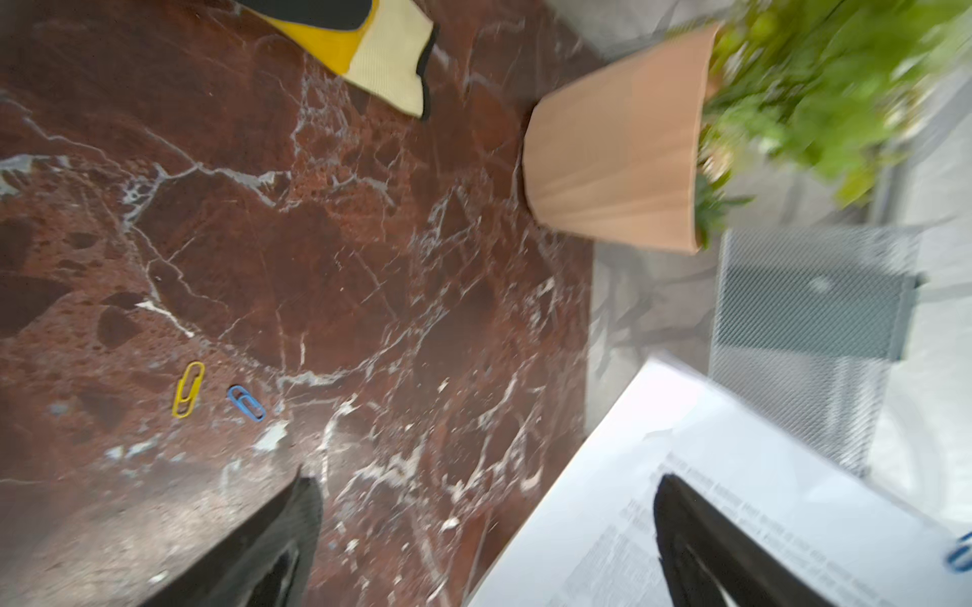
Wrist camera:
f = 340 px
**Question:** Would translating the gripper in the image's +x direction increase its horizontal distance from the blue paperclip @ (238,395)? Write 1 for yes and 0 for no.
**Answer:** 1

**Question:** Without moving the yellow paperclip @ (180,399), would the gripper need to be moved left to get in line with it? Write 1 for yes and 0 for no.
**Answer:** 1

